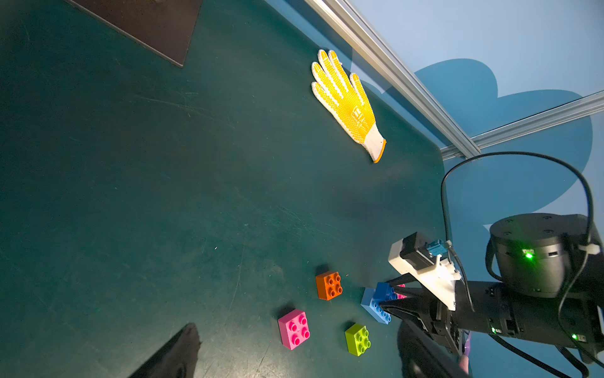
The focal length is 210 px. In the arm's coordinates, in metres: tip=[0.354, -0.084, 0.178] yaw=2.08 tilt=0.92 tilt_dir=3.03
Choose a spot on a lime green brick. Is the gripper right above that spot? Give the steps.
Lime green brick: pixel (357, 334)
Where the gripper would land: (204, 280)
Error right in the picture: about 0.233 m
Error up in the picture: about -0.090 m
Picture right, in the arm's axes = (cos(yaw), sin(yaw)) = (cos(2.08), sin(2.08)) = (-0.487, 0.873)
Picture up, in the arm's axes = (-sin(yaw), cos(yaw)) = (-0.873, -0.487)
Move = error right * picture right + error up * picture up = 0.233 * (-0.487, 0.873) + (-0.090) * (-0.873, -0.487) = (-0.035, 0.247) m
New position = tip + move = (0.354, -0.084) + (-0.035, 0.247) = (0.319, 0.163) m
Distance to move = sqrt((-0.035)^2 + 0.247^2) = 0.249 m
Lined up (within 0.02 m)? 0.249 >= 0.02, so no
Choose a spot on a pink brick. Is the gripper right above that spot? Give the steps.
Pink brick: pixel (292, 323)
Where the gripper would land: (204, 280)
Error right in the picture: about 0.101 m
Error up in the picture: about -0.052 m
Picture right, in the arm's axes = (cos(yaw), sin(yaw)) = (cos(2.08), sin(2.08)) = (-0.487, 0.873)
Picture up, in the arm's axes = (-sin(yaw), cos(yaw)) = (-0.873, -0.487)
Move = error right * picture right + error up * picture up = 0.101 * (-0.487, 0.873) + (-0.052) * (-0.873, -0.487) = (-0.004, 0.113) m
New position = tip + move = (0.354, -0.084) + (-0.004, 0.113) = (0.350, 0.029) m
Distance to move = sqrt((-0.004)^2 + 0.113^2) = 0.113 m
Lined up (within 0.02 m)? 0.113 >= 0.02, so no
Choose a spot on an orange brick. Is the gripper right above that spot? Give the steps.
Orange brick: pixel (328, 280)
Where the gripper would land: (204, 280)
Error right in the picture: about 0.164 m
Error up in the picture: about -0.010 m
Picture right, in the arm's axes = (cos(yaw), sin(yaw)) = (cos(2.08), sin(2.08)) = (-0.487, 0.873)
Picture up, in the arm's axes = (-sin(yaw), cos(yaw)) = (-0.873, -0.487)
Move = error right * picture right + error up * picture up = 0.164 * (-0.487, 0.873) + (-0.010) * (-0.873, -0.487) = (-0.071, 0.148) m
New position = tip + move = (0.354, -0.084) + (-0.071, 0.148) = (0.283, 0.064) m
Distance to move = sqrt((-0.071)^2 + 0.148^2) = 0.164 m
Lined up (within 0.02 m)? 0.164 >= 0.02, so no
